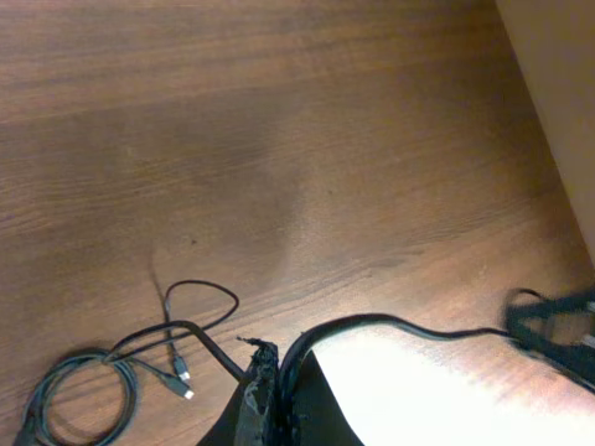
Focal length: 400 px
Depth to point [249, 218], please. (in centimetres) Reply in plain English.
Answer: Point [249, 218] sits 46.7 cm from the camera.
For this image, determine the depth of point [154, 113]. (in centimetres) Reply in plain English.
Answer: Point [154, 113] sits 44.1 cm from the camera.
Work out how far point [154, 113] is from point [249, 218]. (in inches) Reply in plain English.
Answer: distance from point [154, 113] to point [249, 218] is roughly 6.2 in
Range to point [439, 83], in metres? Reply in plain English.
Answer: From the viewpoint of this photo, point [439, 83] is 0.645 m away.
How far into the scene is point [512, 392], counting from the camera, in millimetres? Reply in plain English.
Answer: In this image, the depth of point [512, 392] is roughly 596 mm.
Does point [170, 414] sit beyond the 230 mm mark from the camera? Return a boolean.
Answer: True
